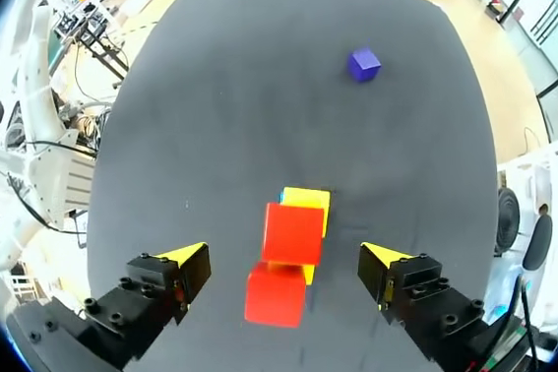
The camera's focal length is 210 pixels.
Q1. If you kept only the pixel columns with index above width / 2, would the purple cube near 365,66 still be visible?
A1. yes

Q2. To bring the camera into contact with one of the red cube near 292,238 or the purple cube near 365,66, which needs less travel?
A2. the red cube

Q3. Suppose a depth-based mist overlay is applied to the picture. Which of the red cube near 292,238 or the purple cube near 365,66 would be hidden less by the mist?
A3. the red cube

